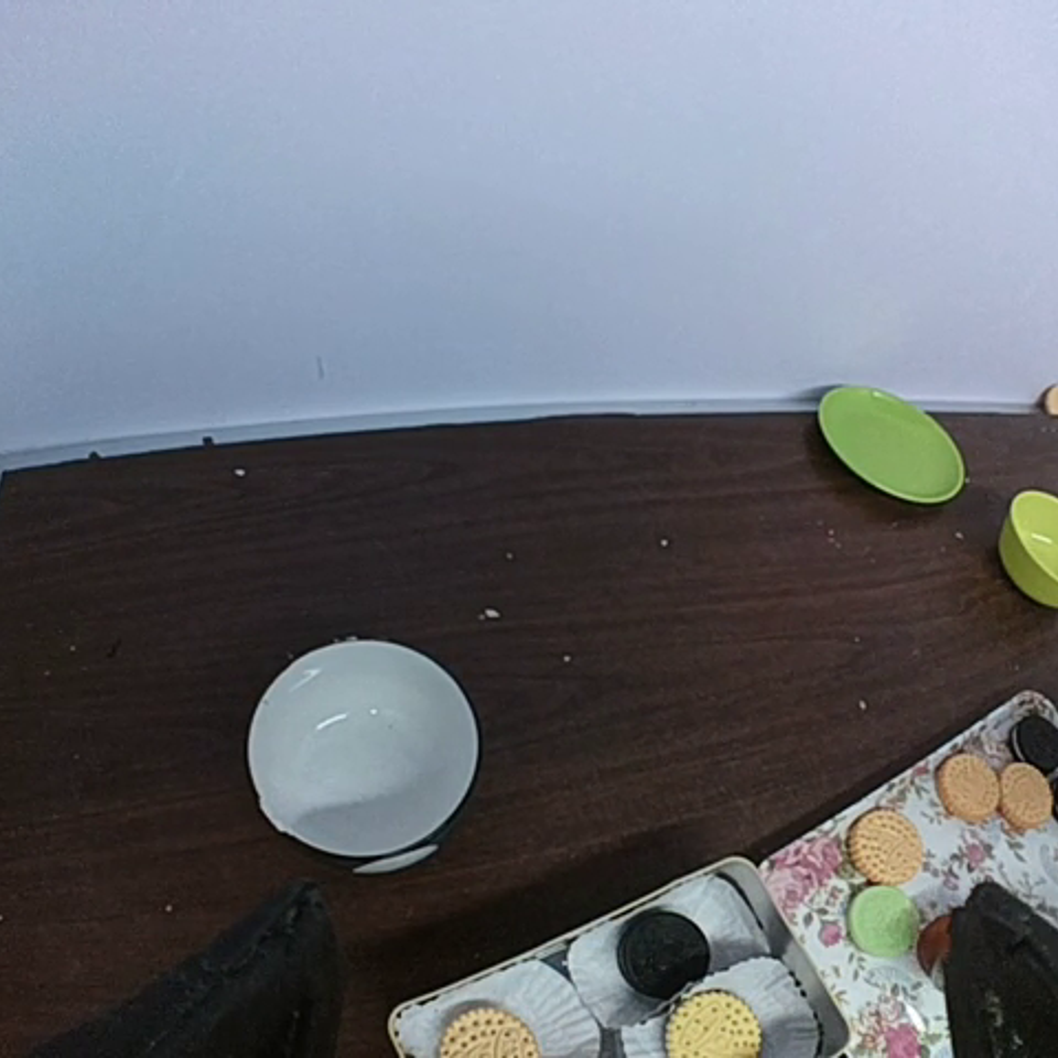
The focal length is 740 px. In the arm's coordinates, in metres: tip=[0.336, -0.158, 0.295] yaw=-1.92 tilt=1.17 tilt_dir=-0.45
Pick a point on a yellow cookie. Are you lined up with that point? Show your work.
Yellow cookie: at (713, 1023)
Spot straight below the gripper: (501, 1045)
Error right in the picture ~ 0.101 m
Error up in the picture ~ 0.014 m
Picture right, in the arm's axes = (cos(yaw), sin(yaw)) = (cos(-1.92), sin(-1.92)) = (-0.342, -0.940)
Picture up, in the arm's axes = (-sin(yaw), cos(yaw)) = (0.940, -0.342)
Move = error right * picture right + error up * picture up = 0.101 * (-0.342, -0.940) + 0.014 * (0.940, -0.342) = (-0.021, -0.100) m
New position = tip + move = (0.336, -0.158) + (-0.021, -0.100) = (0.315, -0.258) m
Distance to move = sqrt((-0.021)**2 + (-0.100)**2) = 0.102 m
Lined up (within 0.02 m)? 0.102 >= 0.02, so no
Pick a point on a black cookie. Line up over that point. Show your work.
Black cookie: at (664, 948)
Spot straight below the gripper: (501, 1045)
Error right in the picture ~ 0.077 m
Error up in the picture ~ 0.055 m
Picture right, in the arm's axes = (cos(yaw), sin(yaw)) = (cos(-1.92), sin(-1.92)) = (-0.342, -0.940)
Picture up, in the arm's axes = (-sin(yaw), cos(yaw)) = (0.940, -0.342)
Move = error right * picture right + error up * picture up = 0.077 * (-0.342, -0.940) + 0.055 * (0.940, -0.342) = (0.025, -0.091) m
New position = tip + move = (0.336, -0.158) + (0.025, -0.091) = (0.361, -0.249) m
Distance to move = sqrt(0.025**2 + (-0.091)**2) = 0.094 m
Lined up to begin with (within 0.02 m)? 0.094 >= 0.02, so no
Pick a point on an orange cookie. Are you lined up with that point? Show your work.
Orange cookie: at (1026, 799)
Spot straight below the gripper: (501, 1045)
Error right in the picture ~ 0.332 m
Error up in the picture ~ 0.149 m
Picture right, in the arm's axes = (cos(yaw), sin(yaw)) = (cos(-1.92), sin(-1.92)) = (-0.342, -0.940)
Picture up, in the arm's axes = (-sin(yaw), cos(yaw)) = (0.940, -0.342)
Move = error right * picture right + error up * picture up = 0.332 * (-0.342, -0.940) + 0.149 * (0.940, -0.342) = (0.027, -0.363) m
New position = tip + move = (0.336, -0.158) + (0.027, -0.363) = (0.363, -0.521) m
Distance to move = sqrt(0.027**2 + (-0.363)**2) = 0.364 m
Lined up (within 0.02 m)? 0.364 >= 0.02, so no
